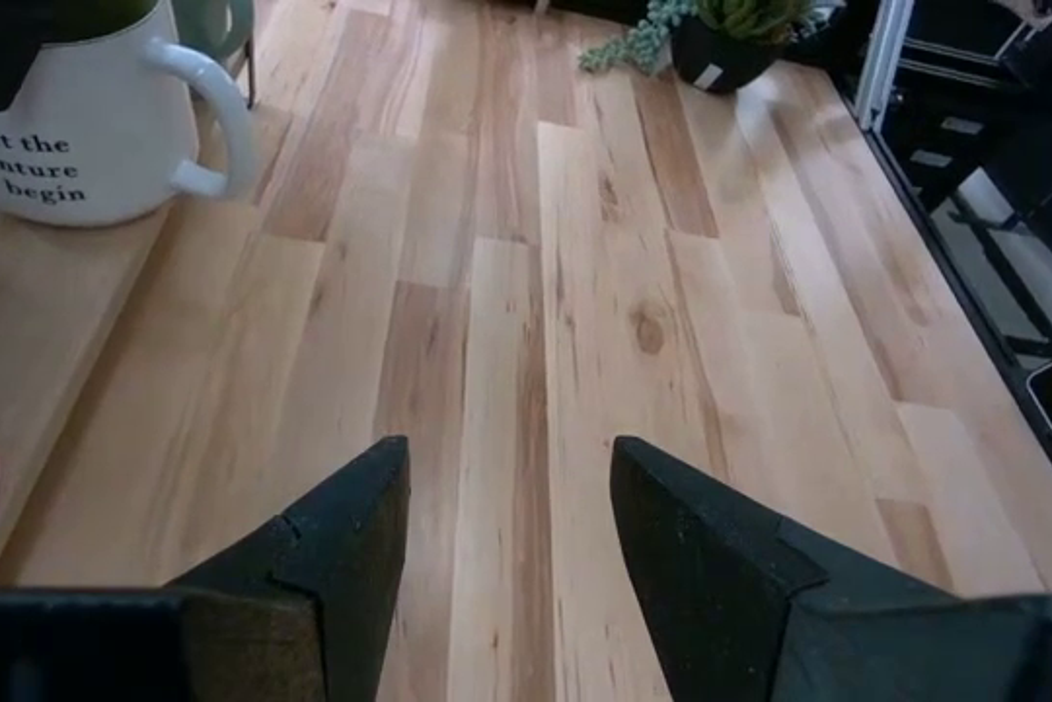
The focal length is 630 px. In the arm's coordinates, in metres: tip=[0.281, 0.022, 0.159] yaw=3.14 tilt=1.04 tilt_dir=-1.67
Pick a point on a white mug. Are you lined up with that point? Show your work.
White mug: at (49, 137)
Going straight down, the gripper lands at: (416, 686)
Offset right in the image ~ -0.163 m
Offset up in the image ~ 0.165 m
Image right, in the arm's axes = (cos(yaw), sin(yaw)) = (cos(3.14), sin(3.14)) = (-1.000, 0.002)
Image up, in the arm's axes = (-sin(yaw), cos(yaw)) = (-0.002, -1.000)
Move = offset right * image right + offset up * image up = -0.163 * (-1.000, 0.002) + 0.165 * (-0.002, -1.000) = (0.163, -0.165) m
New position = tip + move = (0.281, 0.022) + (0.163, -0.165) = (0.444, -0.143) m
Distance to move = sqrt(0.163**2 + (-0.165)**2) = 0.232 m
Lined up (within 0.02 m)? 0.232 >= 0.02, so no
